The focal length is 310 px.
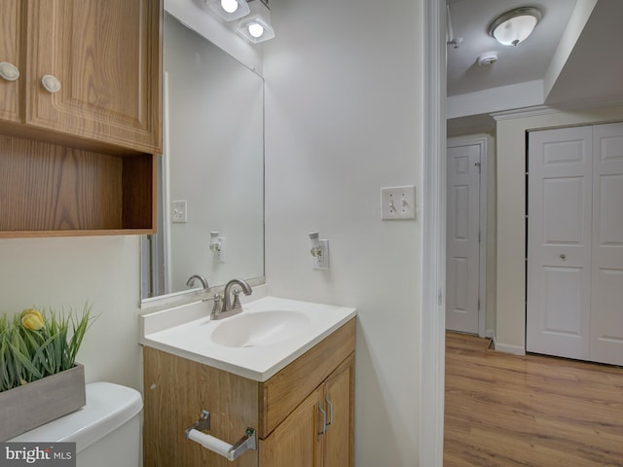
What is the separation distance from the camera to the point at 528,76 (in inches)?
100

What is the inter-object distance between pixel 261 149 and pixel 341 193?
0.51m

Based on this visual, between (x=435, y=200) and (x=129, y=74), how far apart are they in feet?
3.47

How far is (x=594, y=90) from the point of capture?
7.45ft

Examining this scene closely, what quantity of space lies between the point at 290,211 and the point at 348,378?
2.58 feet

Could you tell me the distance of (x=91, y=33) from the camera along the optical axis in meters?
0.73

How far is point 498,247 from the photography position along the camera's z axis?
2.85 meters

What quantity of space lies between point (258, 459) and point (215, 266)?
79 centimetres

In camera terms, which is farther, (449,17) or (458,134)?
(458,134)

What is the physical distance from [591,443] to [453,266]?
1.83m

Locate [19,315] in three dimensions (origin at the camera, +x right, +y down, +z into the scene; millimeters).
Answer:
(-704, 199, 746)

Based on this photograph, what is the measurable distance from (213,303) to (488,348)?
2766mm

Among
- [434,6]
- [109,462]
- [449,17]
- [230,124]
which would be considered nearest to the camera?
[109,462]

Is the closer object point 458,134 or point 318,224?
point 318,224

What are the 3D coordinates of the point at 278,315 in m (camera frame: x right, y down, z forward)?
(-0.14, 0.36, 1.34)

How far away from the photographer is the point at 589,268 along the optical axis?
8.34 feet

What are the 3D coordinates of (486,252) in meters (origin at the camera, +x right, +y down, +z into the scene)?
(1.78, 0.19, 3.14)

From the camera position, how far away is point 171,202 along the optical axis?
119cm

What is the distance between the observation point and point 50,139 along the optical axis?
771 millimetres

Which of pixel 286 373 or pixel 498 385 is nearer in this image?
pixel 286 373

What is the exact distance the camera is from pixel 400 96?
125cm

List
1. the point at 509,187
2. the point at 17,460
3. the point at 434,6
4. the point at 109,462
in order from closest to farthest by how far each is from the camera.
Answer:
the point at 17,460 → the point at 109,462 → the point at 434,6 → the point at 509,187

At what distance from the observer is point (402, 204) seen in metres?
1.24
